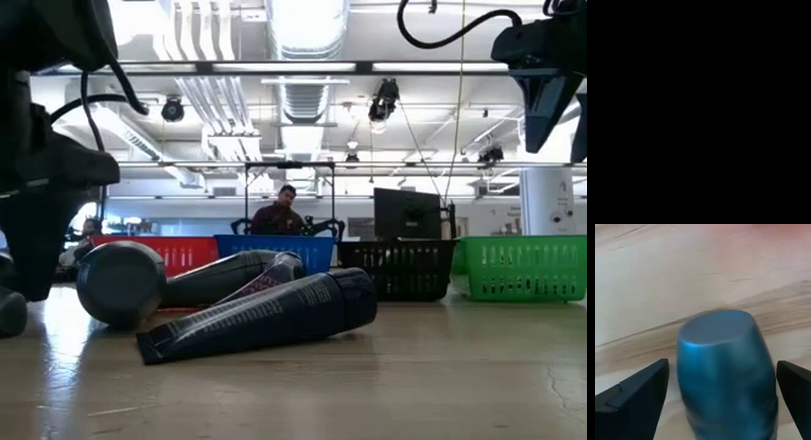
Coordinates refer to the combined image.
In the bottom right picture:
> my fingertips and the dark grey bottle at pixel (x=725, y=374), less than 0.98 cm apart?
No.
